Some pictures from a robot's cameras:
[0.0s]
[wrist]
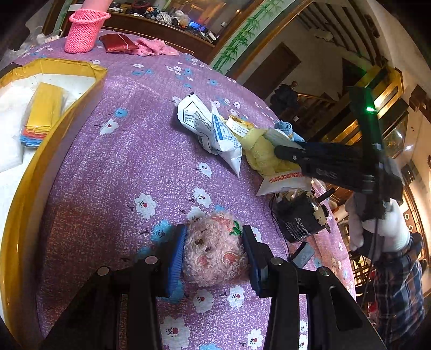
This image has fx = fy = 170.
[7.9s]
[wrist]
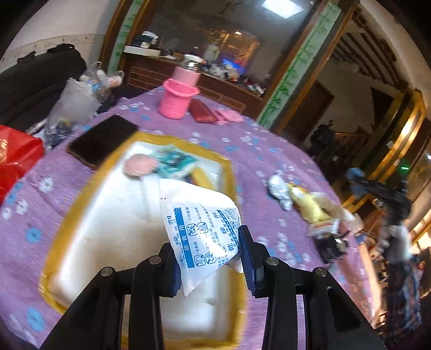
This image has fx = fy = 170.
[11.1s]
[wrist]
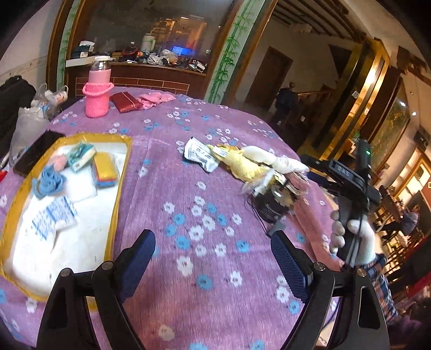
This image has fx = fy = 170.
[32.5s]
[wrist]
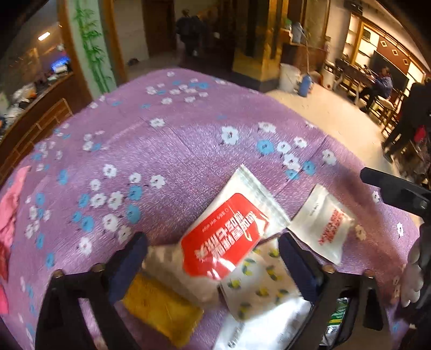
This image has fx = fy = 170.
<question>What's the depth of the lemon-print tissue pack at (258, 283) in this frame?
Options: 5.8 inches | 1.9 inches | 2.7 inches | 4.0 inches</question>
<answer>4.0 inches</answer>
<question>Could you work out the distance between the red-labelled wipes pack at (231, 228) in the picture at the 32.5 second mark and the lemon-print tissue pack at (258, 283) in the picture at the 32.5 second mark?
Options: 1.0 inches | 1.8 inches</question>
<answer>1.8 inches</answer>
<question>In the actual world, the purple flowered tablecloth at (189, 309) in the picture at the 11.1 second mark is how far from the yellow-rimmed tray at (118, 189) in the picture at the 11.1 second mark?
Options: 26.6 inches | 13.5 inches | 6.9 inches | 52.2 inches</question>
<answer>6.9 inches</answer>
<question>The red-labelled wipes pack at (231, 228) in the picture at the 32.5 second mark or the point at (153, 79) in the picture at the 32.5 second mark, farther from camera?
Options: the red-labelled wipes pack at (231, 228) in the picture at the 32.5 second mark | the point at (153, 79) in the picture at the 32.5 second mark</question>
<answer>the point at (153, 79) in the picture at the 32.5 second mark</answer>
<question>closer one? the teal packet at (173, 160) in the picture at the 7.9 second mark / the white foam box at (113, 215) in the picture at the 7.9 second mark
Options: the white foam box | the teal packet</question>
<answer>the white foam box</answer>
